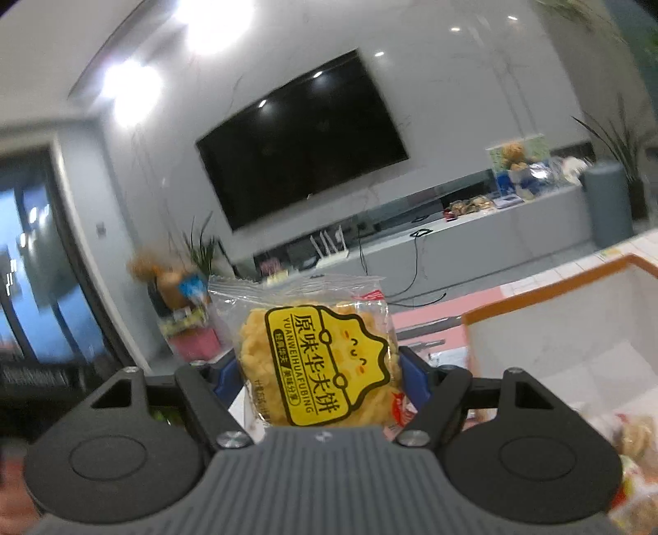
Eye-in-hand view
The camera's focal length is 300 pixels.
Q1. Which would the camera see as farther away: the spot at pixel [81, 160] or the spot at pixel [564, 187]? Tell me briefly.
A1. My answer is the spot at pixel [81, 160].

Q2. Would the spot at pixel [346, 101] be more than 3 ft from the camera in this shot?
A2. Yes.

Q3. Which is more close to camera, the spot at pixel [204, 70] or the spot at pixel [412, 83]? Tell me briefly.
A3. The spot at pixel [412, 83], it seems.

